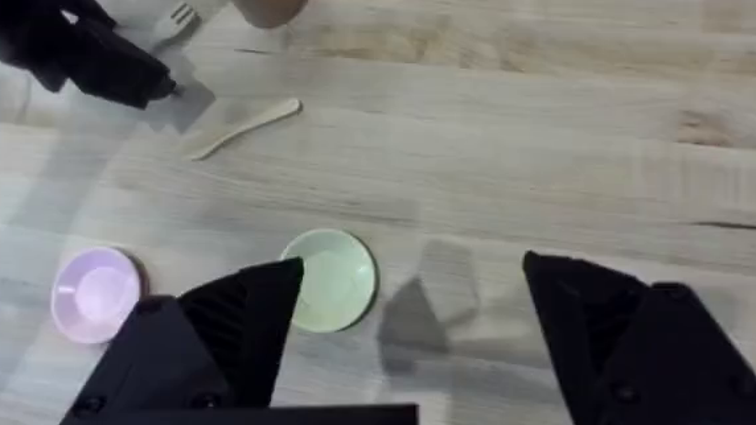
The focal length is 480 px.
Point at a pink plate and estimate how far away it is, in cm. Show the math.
Position in the image: (98, 288)
Opposite edges: (63, 335), (123, 252)
Apparent size = √((123 - 63)² + (335 - 252)²) = 102 px
Physical size ≈ 8.2 cm
Depth = focal length · physical size / apparent size = 480 · 8.2 / 102 = 38.6 cm
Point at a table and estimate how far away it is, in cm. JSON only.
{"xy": [416, 312], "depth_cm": 36.7}
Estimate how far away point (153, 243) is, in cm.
40.6
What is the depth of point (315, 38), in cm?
41.6
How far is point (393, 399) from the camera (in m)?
0.361
